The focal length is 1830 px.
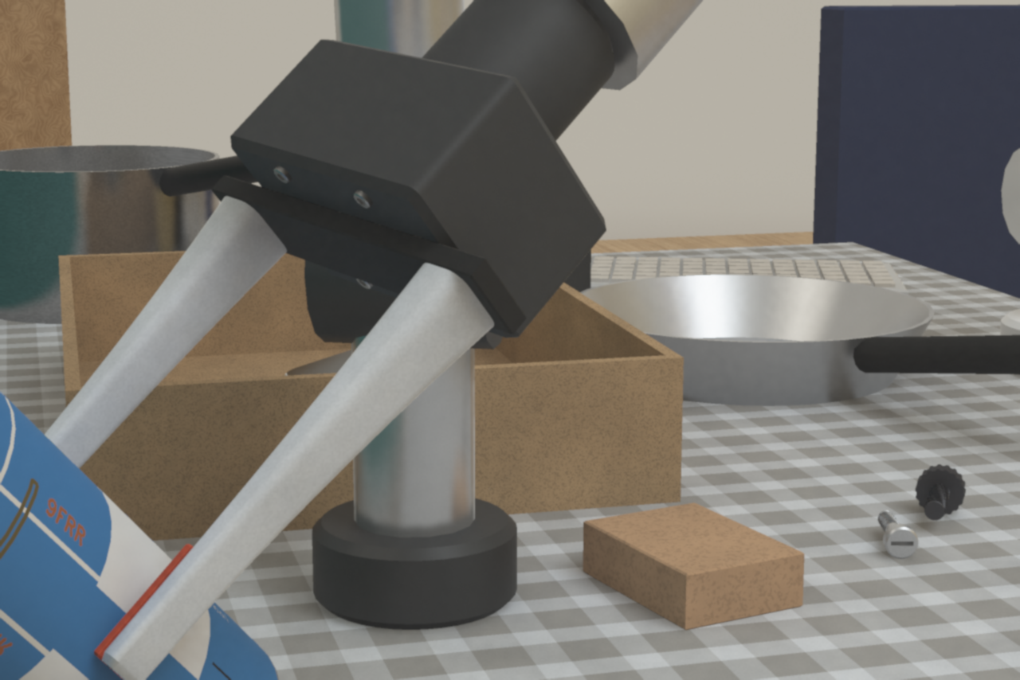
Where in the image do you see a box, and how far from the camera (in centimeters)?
(693, 564), 75.4 centimeters

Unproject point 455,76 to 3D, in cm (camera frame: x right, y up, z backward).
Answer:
(-1.3, 6.3, -43.8)

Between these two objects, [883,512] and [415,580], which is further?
[883,512]

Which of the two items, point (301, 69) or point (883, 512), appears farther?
point (883, 512)

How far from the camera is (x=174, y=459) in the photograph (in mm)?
858

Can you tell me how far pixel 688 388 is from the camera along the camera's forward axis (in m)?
1.128

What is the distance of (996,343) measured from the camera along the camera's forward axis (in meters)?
1.008

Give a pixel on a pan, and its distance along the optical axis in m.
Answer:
(792,321), 1.302 m

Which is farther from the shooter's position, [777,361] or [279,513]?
[777,361]

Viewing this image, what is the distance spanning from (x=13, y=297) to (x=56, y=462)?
1.019 meters

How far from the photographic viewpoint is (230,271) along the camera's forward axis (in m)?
0.477

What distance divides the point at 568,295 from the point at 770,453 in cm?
15.8

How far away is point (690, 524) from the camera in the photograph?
2.651 feet

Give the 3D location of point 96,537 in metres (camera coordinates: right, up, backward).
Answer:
(-0.090, -0.043, -0.399)

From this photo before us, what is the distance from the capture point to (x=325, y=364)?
3.440 ft

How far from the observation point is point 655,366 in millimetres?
907

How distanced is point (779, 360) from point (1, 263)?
61.5 cm

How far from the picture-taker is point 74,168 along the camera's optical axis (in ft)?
5.032

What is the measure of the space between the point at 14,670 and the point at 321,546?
376mm
